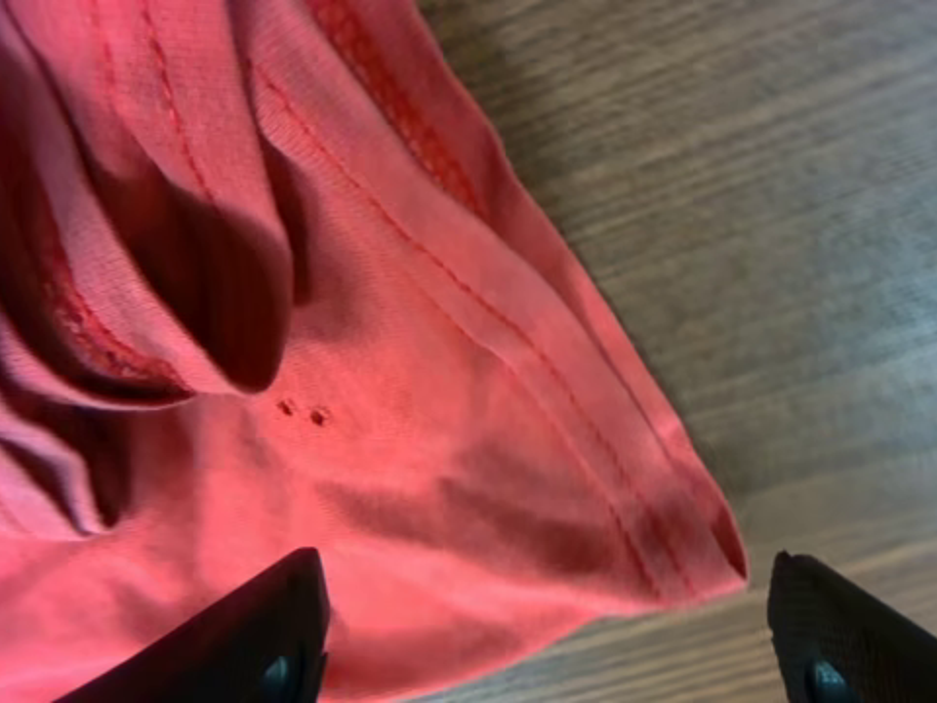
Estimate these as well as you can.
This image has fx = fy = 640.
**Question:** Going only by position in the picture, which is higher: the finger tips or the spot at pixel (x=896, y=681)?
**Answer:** The finger tips.

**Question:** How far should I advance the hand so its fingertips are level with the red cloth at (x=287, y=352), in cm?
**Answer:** About 2.6 centimeters.

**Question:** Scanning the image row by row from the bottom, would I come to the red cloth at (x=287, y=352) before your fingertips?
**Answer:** No.

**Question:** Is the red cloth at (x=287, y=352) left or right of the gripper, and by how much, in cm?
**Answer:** 4.7 centimeters to the left.

